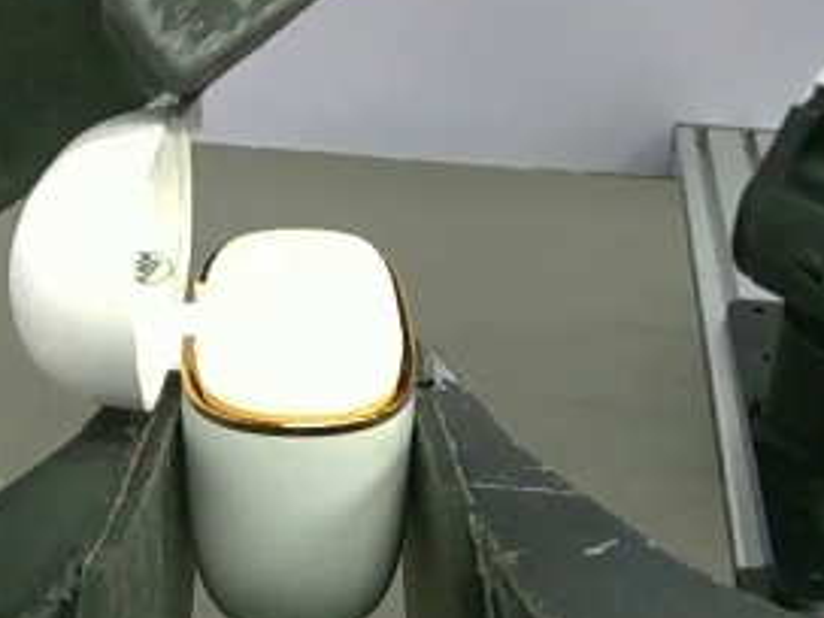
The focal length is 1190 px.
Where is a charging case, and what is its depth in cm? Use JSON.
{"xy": [292, 346], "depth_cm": 11.0}
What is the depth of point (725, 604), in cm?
7.4
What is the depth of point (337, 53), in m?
0.795
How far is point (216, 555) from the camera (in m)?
0.113
